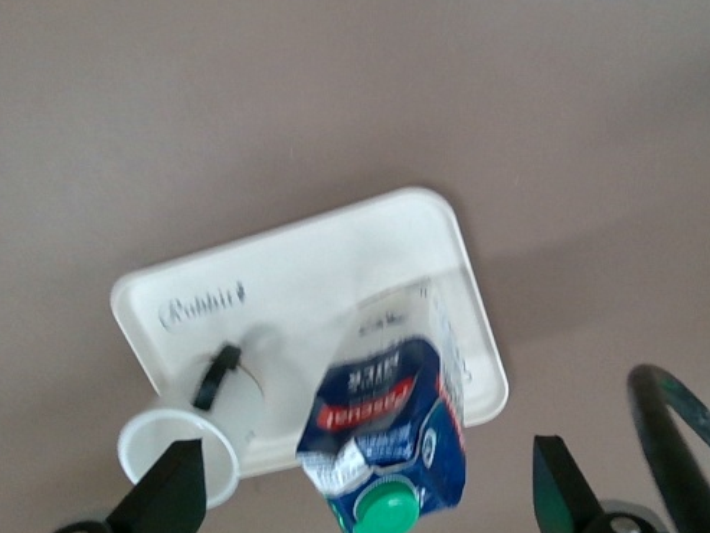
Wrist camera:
(1) I wonder which is closer to the gripper fingertips, the white cup or the dark blue milk carton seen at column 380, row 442.
Solution: the dark blue milk carton
